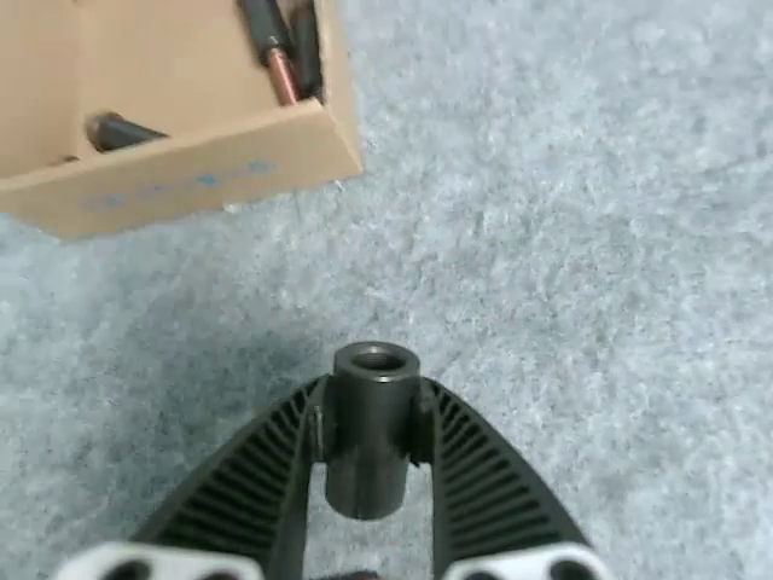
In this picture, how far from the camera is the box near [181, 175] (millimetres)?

approximately 220 millimetres

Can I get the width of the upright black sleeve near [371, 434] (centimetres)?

approximately 2.3 centimetres

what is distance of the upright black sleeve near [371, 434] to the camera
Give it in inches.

approximately 4.8 inches

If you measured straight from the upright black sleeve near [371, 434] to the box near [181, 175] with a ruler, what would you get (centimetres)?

approximately 15.0 centimetres

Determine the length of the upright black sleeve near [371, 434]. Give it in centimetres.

approximately 4.2 centimetres

